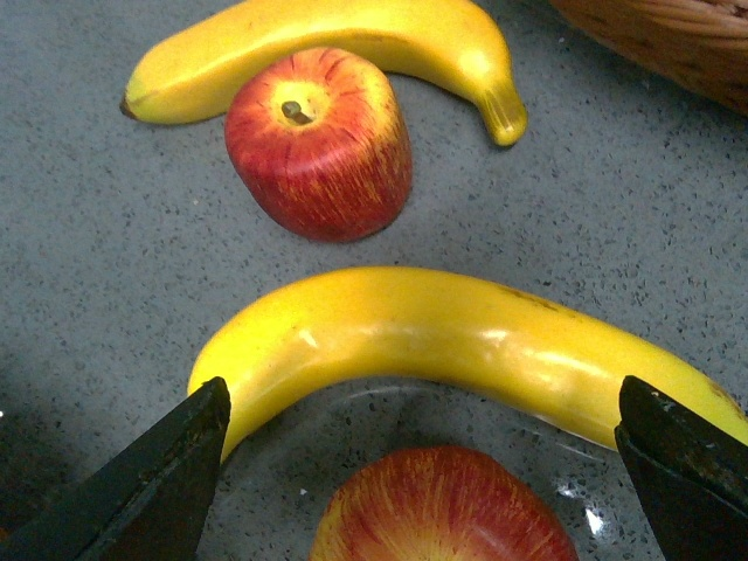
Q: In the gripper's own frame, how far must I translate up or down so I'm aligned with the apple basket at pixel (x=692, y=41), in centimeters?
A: up: 6.3 centimeters
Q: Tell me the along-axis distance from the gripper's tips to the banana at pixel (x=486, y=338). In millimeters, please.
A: 44 millimeters
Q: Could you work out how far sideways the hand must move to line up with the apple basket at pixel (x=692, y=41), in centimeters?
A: right: 10.3 centimeters
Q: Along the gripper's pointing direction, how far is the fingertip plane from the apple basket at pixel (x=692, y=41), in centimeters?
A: 10.5 centimeters
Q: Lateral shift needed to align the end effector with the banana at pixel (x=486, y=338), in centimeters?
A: right: 2.8 centimeters
